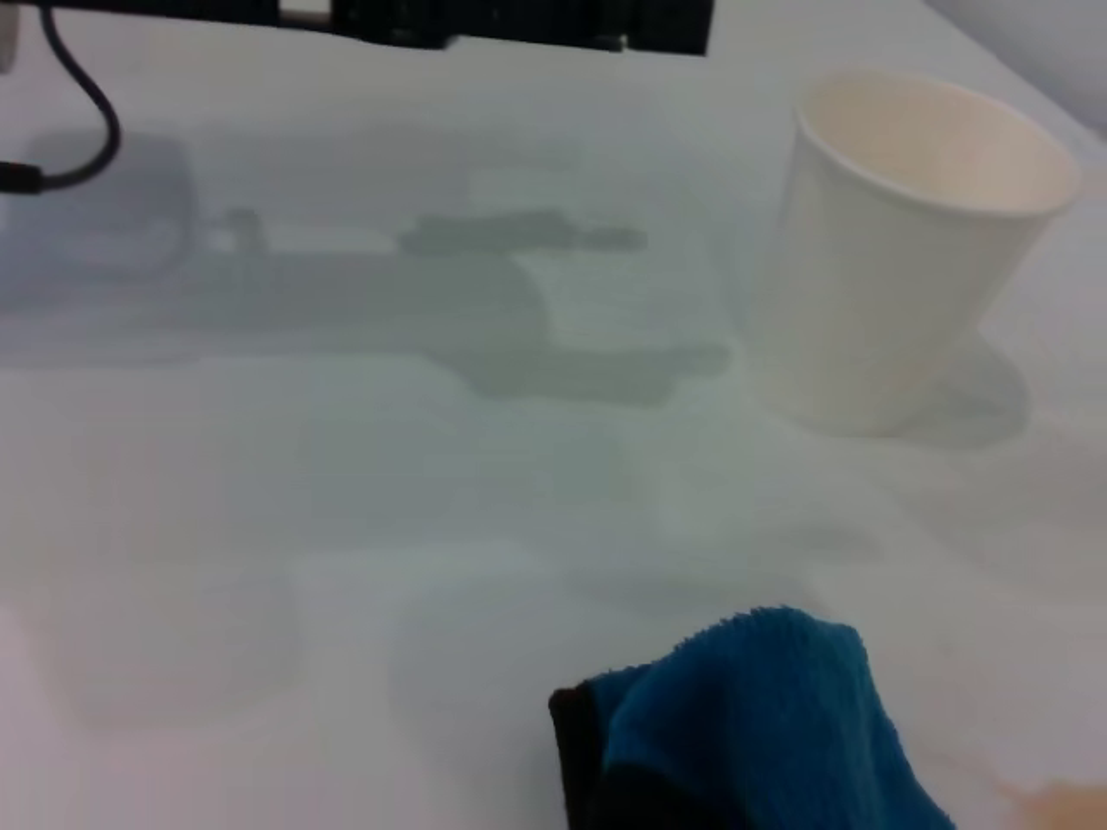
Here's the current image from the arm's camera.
**Question:** What's the paper cup's width (inches)? Leave out the unit.
**Answer:** 2.4

**Question:** Tell me how long the paper cup is, end to end. In inches, please. Leave out the unit.
**Answer:** 3.8

